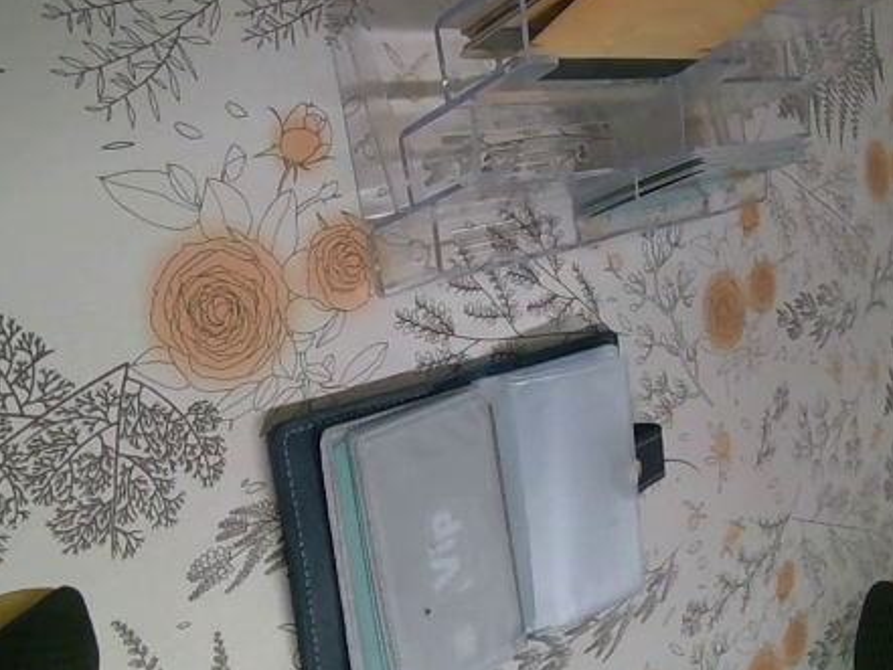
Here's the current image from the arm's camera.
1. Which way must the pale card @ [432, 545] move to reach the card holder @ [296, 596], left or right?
left
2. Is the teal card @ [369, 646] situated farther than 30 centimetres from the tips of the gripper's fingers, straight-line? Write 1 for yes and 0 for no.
0
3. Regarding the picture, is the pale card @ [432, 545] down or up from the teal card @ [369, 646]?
up
